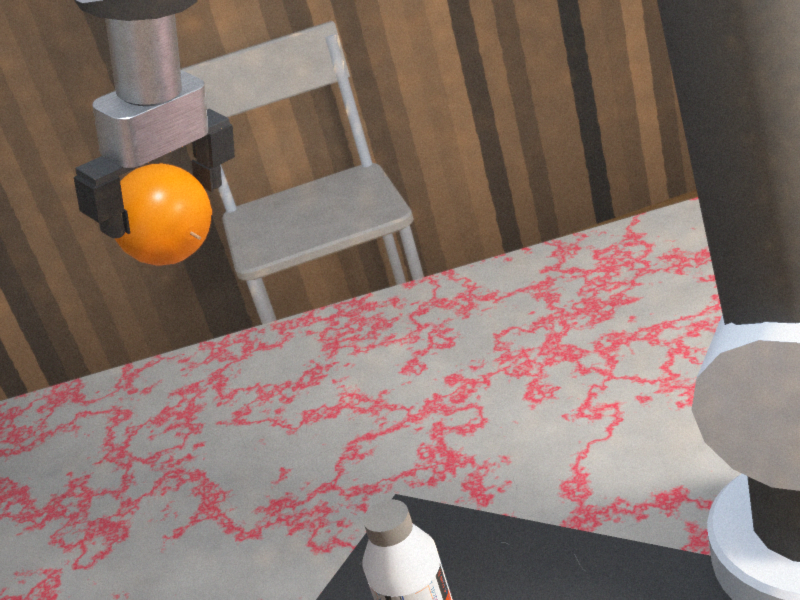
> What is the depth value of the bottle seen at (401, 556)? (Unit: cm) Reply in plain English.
68.5 centimetres or so.
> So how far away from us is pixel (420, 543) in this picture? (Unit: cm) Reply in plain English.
Depth: 69.3 centimetres.
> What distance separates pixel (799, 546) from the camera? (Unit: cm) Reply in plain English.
Roughly 67.0 centimetres.
